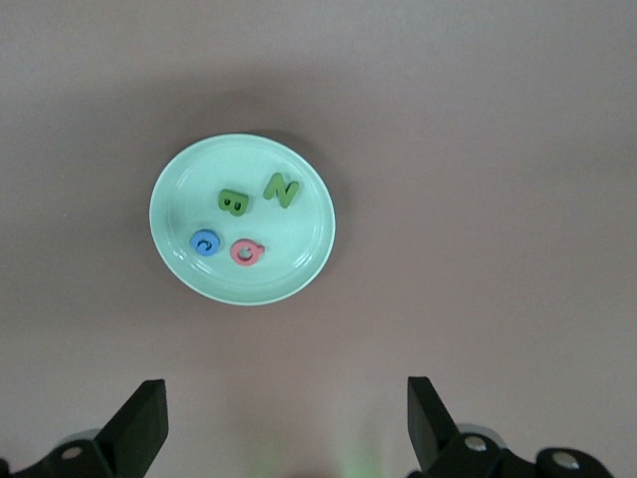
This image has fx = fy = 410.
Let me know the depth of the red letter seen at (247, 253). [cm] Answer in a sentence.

Along the camera's viewing axis, the red letter seen at (247, 253) is 47.2 cm out.

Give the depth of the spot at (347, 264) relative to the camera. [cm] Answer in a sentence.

The estimated depth of the spot at (347, 264) from the camera is 48.7 cm.

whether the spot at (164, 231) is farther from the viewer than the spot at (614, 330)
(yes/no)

no

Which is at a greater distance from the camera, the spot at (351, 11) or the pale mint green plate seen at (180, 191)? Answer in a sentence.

Given the spot at (351, 11) and the pale mint green plate seen at (180, 191), the farther one from the lens is the pale mint green plate seen at (180, 191).

